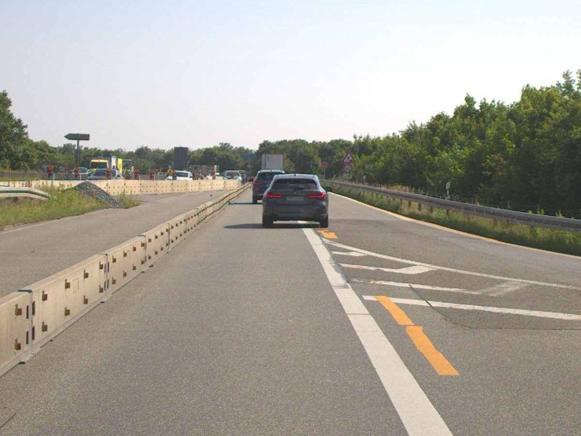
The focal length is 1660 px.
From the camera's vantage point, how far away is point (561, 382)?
39.1 feet

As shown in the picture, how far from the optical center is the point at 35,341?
12.9m

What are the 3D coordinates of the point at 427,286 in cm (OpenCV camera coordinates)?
(181, 89, 2192)

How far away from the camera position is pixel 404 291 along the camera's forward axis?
68.5ft

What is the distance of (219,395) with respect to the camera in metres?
11.2

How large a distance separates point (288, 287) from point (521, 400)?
10502mm

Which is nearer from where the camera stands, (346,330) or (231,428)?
(231,428)

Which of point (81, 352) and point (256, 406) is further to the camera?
point (81, 352)

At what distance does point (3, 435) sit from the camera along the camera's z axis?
9.32 meters

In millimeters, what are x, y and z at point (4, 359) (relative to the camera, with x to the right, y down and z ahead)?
(-1970, 967, 11440)

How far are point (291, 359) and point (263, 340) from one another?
1251 mm

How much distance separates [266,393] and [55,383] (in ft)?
5.18

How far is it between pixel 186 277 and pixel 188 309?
5.51 m

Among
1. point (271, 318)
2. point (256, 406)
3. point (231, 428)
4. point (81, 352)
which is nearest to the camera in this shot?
point (231, 428)

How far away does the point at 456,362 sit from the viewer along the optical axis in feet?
42.9

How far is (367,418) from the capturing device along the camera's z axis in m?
10.1

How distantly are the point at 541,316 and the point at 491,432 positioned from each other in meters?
7.97

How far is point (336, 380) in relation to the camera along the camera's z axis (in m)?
11.9

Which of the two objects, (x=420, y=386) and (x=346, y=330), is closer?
(x=420, y=386)

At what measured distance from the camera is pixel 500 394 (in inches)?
446

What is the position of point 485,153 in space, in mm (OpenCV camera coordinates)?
(9056, -2997, 76938)

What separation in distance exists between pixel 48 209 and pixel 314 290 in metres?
27.7

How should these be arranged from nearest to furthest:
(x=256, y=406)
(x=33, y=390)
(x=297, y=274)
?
1. (x=256, y=406)
2. (x=33, y=390)
3. (x=297, y=274)
